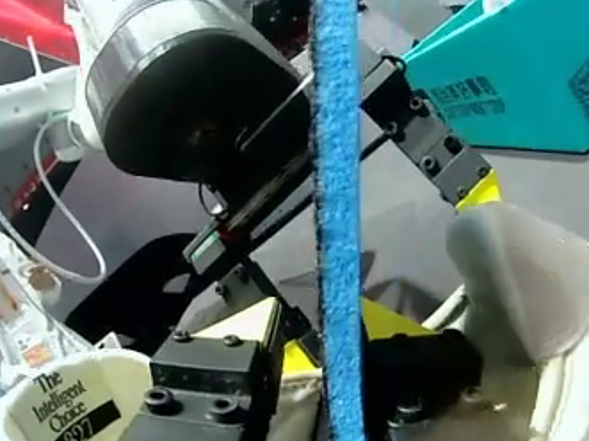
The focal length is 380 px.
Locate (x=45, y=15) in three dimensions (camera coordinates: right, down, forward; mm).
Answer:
(-4133, -3099, 4460)

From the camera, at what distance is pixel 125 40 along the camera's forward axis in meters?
0.104

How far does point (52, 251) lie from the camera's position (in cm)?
257.2

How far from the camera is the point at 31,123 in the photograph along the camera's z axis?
19.80 inches

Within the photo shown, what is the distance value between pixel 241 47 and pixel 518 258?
0.347 ft

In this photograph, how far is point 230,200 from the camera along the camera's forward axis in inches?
7.10

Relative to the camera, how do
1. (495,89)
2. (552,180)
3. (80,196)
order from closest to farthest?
(552,180) → (495,89) → (80,196)

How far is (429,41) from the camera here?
21.12 inches

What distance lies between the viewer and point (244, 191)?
0.178m

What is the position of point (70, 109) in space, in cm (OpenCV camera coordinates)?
(-39.1, -17.6, 55.0)

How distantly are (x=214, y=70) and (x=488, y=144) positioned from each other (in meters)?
0.379

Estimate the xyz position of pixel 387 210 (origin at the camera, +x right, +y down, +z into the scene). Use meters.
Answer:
(0.126, -0.012, 0.505)

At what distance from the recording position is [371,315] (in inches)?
3.94

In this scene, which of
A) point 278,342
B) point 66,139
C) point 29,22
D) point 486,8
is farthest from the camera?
point 29,22

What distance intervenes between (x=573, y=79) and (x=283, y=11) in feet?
8.175

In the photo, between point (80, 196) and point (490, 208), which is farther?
point (80, 196)

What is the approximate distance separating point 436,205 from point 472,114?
0.364 feet

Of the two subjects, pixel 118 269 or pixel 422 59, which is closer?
pixel 422 59

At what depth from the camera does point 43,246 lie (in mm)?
2575

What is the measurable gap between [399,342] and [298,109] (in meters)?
0.104

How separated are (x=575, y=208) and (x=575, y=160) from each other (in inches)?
2.49

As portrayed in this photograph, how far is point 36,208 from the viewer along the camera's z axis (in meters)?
2.721

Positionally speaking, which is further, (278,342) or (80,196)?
(80,196)
